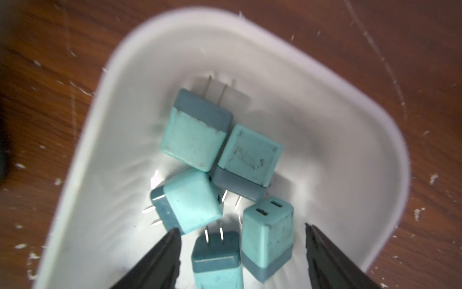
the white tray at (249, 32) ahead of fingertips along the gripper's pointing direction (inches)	1
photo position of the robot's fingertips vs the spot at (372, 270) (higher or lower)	higher
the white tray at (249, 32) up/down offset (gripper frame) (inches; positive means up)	4
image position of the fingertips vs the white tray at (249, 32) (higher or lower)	lower
